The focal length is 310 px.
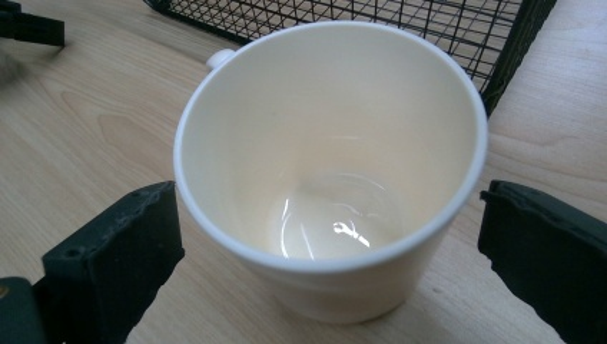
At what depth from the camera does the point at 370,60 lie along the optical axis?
0.121 metres

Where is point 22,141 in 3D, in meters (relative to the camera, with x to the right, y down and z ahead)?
(-0.219, -0.024, 0.241)

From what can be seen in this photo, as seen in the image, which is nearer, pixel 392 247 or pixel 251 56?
pixel 392 247

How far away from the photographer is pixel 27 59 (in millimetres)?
304

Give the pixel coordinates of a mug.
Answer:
(329,144)

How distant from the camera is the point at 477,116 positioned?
84 millimetres

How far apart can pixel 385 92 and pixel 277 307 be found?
0.354ft

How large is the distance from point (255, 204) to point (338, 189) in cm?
4.8

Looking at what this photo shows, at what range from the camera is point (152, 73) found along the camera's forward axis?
256 mm

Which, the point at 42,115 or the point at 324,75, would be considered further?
the point at 42,115

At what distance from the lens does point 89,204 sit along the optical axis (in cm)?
19.7

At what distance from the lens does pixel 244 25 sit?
0.882ft

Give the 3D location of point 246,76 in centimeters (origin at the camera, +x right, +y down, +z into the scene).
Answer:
(-2.2, -3.7, 12.2)

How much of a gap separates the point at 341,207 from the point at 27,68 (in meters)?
0.333

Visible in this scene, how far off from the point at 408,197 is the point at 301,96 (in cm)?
6.9

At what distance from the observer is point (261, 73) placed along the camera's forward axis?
125 millimetres

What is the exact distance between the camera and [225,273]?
15.9 cm
